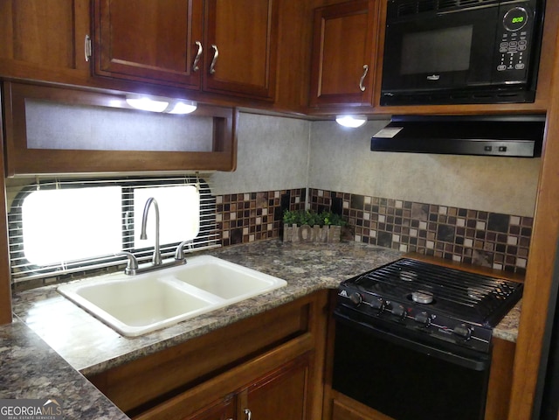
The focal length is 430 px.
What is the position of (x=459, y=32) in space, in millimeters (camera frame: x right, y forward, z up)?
(708, 1691, 694)

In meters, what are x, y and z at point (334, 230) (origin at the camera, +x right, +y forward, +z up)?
(0.31, 2.42, -0.12)

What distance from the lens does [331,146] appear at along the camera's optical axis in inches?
101

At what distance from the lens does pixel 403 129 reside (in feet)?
6.37

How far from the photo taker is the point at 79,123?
1.61 metres

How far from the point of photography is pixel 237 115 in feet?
6.31

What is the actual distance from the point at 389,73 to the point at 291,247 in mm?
1003

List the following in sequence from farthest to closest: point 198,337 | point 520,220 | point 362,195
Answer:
point 362,195 > point 520,220 > point 198,337

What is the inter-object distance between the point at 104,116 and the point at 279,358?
1.16m

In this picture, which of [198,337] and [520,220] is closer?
[198,337]

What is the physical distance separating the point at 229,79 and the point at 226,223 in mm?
799

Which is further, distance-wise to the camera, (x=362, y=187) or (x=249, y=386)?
(x=362, y=187)

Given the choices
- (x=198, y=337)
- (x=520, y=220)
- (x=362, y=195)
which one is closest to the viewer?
(x=198, y=337)

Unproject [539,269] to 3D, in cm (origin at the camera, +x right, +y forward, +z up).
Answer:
(80, 133, -18)

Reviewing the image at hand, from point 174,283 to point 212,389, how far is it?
0.48m

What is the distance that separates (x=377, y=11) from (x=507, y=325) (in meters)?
1.36

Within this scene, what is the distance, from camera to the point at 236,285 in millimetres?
1898

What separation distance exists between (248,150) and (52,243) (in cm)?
106

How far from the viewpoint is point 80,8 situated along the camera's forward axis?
4.06 ft

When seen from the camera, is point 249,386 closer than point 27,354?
No

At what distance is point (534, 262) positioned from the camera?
1330mm

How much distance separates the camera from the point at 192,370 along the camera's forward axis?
1.39m

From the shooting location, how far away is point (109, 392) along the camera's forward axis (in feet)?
3.83
